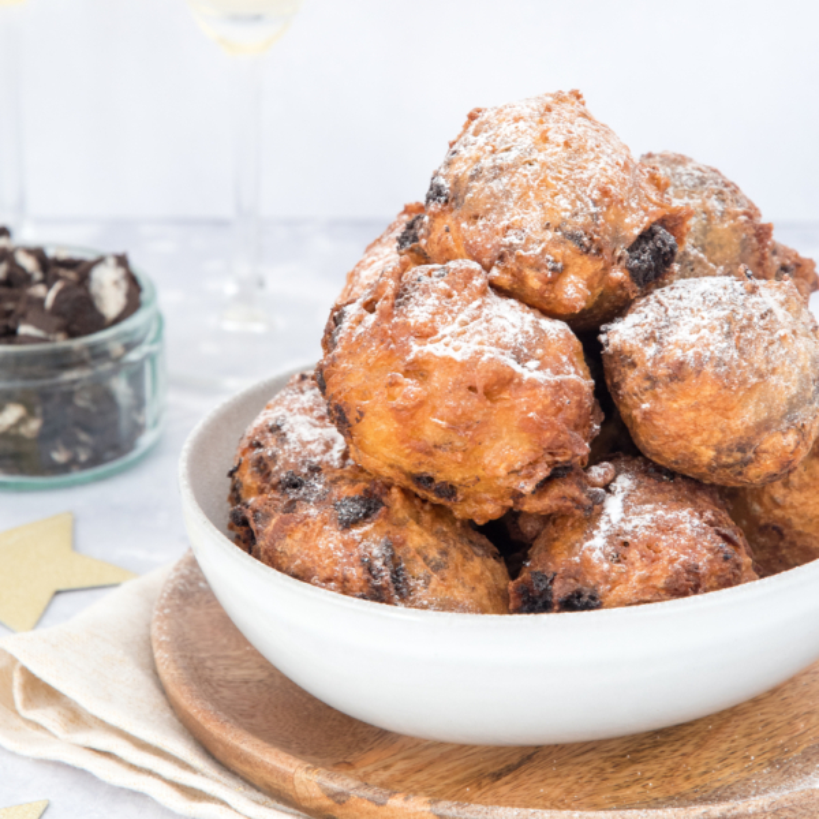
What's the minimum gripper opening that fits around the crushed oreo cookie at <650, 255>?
around 1.0 centimeters
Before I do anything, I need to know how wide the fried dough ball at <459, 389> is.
around 6.0 centimeters
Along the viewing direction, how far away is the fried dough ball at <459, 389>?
around 33.1 centimeters
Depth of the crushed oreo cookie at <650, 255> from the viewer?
around 35.4 centimeters
